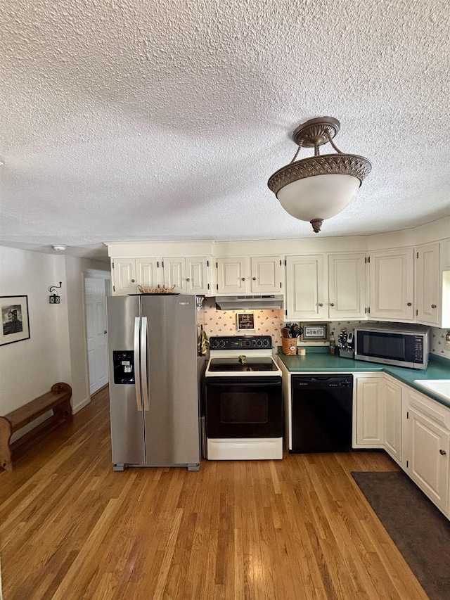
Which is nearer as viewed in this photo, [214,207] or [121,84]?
[121,84]

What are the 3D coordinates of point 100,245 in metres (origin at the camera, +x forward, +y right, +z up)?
(3.16, -1.44, 0.63)

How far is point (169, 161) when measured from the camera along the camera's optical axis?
3.89ft

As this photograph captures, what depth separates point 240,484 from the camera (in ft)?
7.87

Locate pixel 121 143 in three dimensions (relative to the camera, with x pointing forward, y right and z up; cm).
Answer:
(104, -40, 60)

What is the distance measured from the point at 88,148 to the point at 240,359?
2444mm

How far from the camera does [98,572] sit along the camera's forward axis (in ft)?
5.43

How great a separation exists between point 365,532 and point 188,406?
163 cm

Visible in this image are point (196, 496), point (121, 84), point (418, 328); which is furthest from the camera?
point (418, 328)

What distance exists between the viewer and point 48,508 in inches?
85.3

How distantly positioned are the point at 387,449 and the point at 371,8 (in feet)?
10.6

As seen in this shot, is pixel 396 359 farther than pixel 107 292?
No

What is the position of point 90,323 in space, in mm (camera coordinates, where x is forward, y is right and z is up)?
(4469, -2215, -393)

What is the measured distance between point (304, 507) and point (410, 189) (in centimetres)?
238

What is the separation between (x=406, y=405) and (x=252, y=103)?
8.54ft

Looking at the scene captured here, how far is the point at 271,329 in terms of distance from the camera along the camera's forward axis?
11.2 feet

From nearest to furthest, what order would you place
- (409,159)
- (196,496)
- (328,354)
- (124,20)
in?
(124,20) → (409,159) → (196,496) → (328,354)

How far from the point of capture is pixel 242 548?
1.80 meters

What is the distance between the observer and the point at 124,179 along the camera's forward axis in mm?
1377

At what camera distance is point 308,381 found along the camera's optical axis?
2697 mm

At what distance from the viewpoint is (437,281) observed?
2357 mm

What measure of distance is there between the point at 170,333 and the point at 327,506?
1.90 metres

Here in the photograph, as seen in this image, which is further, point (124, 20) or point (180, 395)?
point (180, 395)
